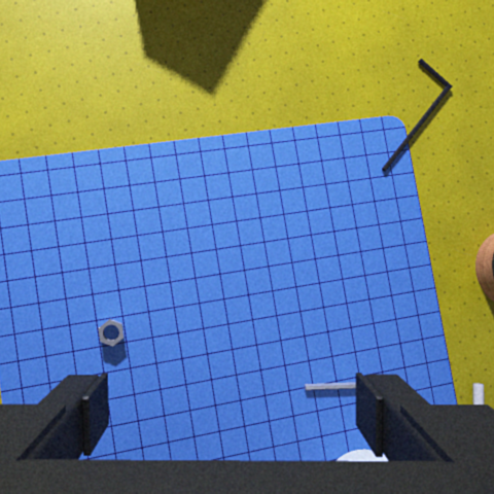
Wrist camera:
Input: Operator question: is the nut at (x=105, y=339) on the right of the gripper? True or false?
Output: False
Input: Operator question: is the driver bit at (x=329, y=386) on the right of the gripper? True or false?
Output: True
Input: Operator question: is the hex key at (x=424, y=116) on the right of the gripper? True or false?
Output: True
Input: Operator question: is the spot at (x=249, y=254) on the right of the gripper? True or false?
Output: True
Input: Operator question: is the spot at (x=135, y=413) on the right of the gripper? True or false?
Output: False
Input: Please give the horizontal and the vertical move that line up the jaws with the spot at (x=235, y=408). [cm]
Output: 0.3 cm right and 5.0 cm down
